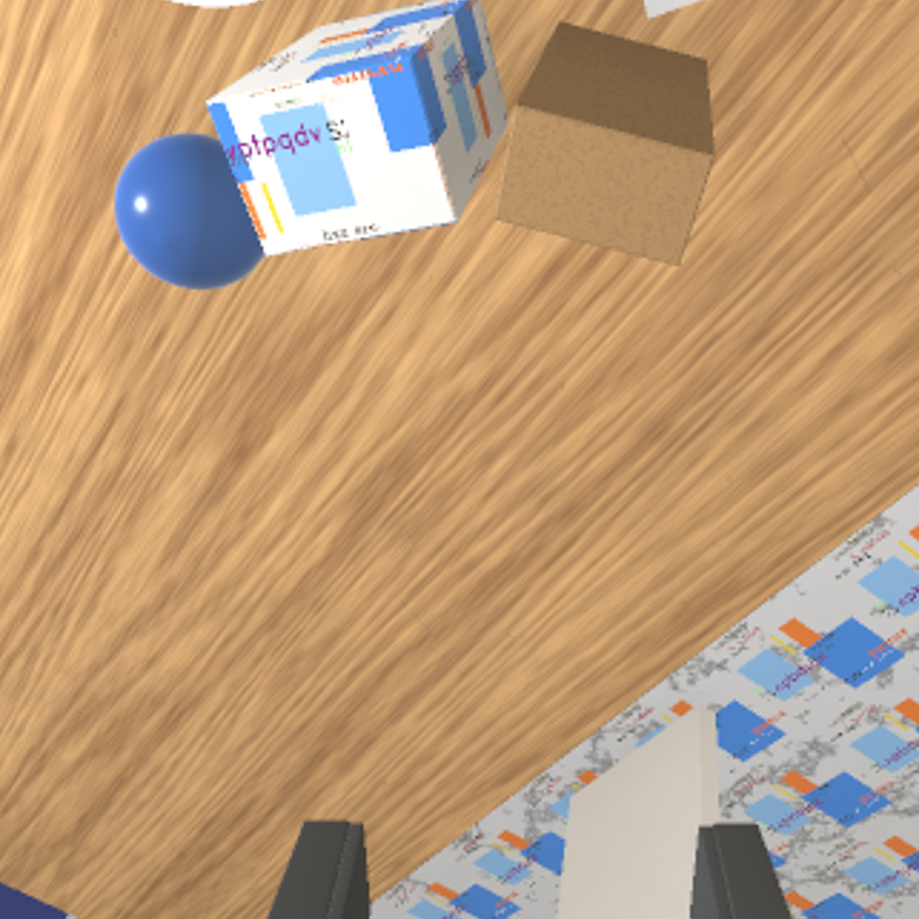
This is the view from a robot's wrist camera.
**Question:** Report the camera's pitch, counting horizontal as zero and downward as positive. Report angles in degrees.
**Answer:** 54

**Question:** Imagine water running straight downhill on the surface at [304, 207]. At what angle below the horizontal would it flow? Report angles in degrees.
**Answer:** 0

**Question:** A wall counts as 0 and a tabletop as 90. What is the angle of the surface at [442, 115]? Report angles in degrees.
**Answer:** 1

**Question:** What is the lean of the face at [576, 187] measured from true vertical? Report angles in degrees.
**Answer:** 90

